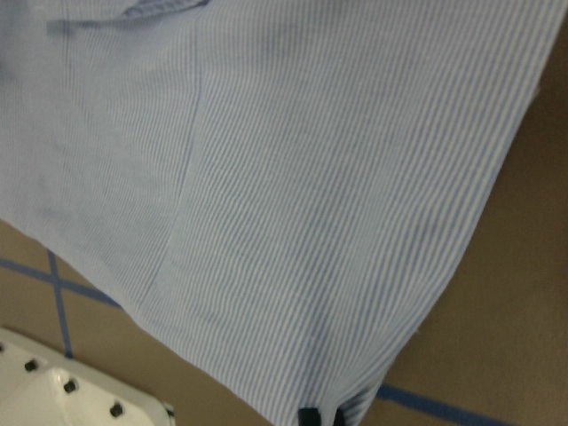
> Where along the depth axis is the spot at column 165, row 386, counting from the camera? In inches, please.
12.5 in.
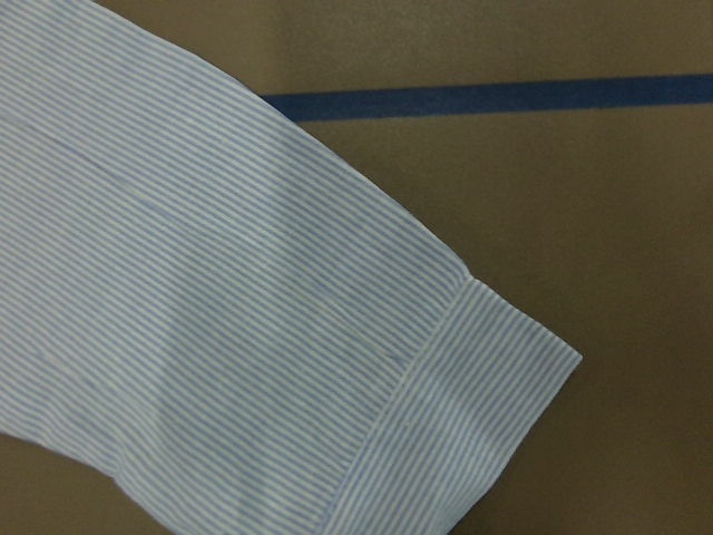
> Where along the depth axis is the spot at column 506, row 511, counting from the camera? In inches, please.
6.7 in.
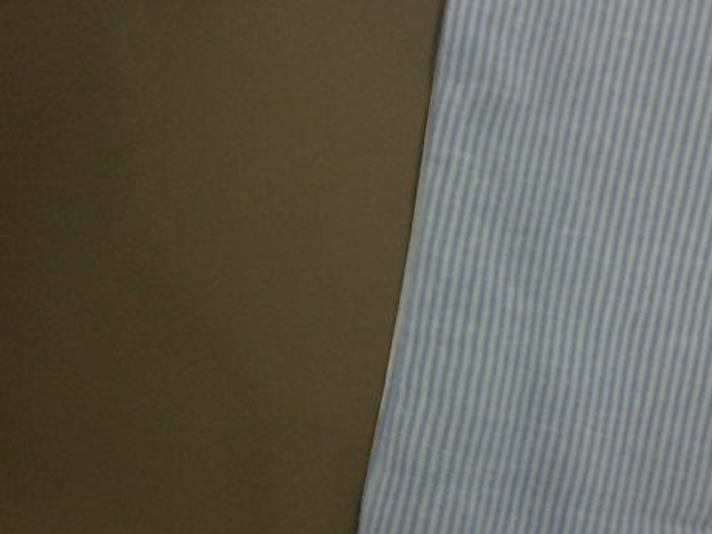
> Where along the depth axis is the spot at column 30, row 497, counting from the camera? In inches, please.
6.1 in.
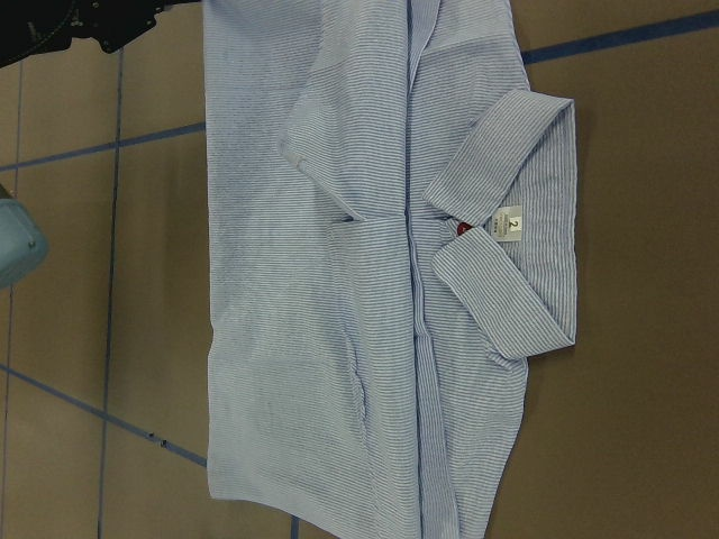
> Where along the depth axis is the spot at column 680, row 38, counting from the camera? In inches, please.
12.4 in.
